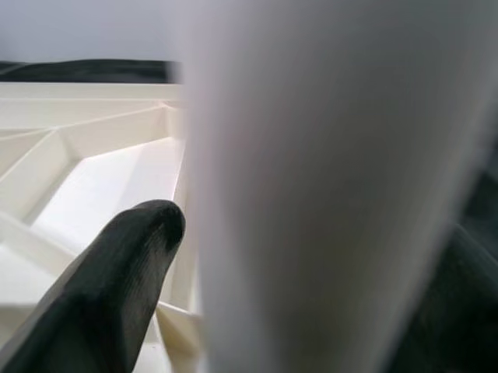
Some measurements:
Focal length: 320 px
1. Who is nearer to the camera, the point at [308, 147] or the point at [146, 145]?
The point at [308, 147] is closer.
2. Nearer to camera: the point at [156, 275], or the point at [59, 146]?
Closer: the point at [156, 275]
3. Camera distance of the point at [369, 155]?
It's about 7.1 centimetres away.
